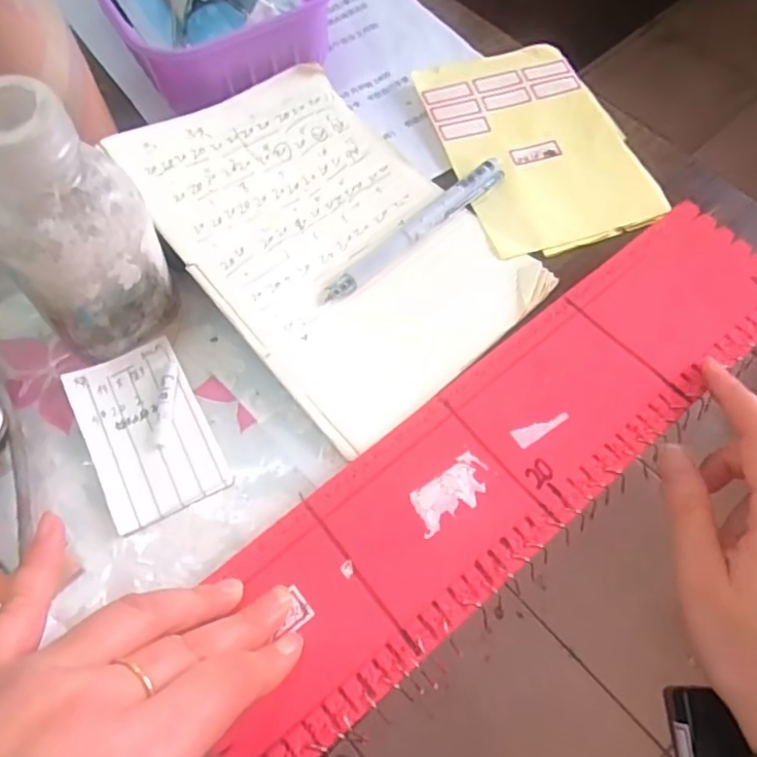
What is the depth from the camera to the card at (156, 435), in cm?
29.7
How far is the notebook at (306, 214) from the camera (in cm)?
33.3
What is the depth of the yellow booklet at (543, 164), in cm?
37.3
